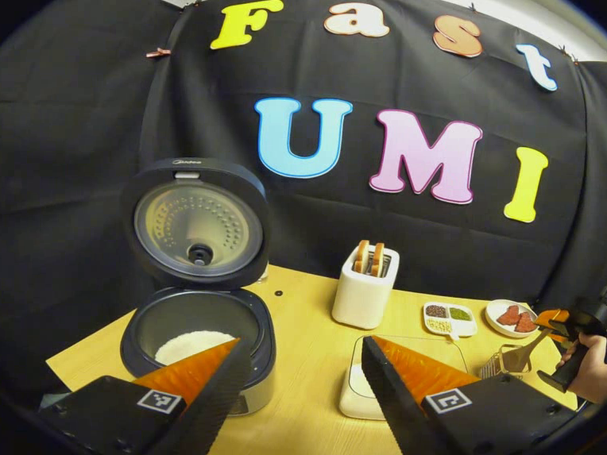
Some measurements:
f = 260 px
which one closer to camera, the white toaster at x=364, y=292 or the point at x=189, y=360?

The point at x=189, y=360

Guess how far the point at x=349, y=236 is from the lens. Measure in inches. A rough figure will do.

Approximately 32 in

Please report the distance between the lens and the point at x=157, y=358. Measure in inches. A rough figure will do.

Approximately 12 in

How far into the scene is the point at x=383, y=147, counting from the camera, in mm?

Approximately 730 mm

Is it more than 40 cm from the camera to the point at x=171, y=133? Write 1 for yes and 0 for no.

1

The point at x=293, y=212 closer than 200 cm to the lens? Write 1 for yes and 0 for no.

1

